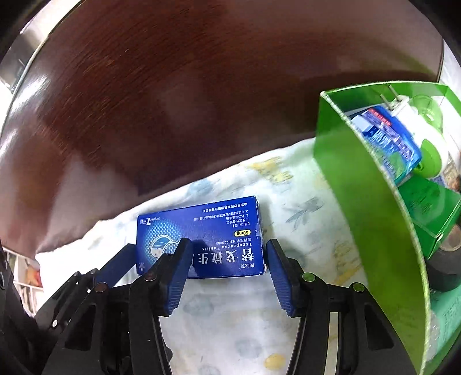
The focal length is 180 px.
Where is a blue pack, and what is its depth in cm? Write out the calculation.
Pixel: (223, 231)
Opposite edges: (195, 205), (201, 278)
Size in pixels = √((201 − 195)² + (278 − 205)²) = 73 px
Real size ≈ 5.4 cm
Depth = focal length × real size / size in pixels = 180 × 5.4 / 73 = 13.3 cm
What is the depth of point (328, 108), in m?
0.084
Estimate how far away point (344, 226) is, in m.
0.117
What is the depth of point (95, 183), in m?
0.110
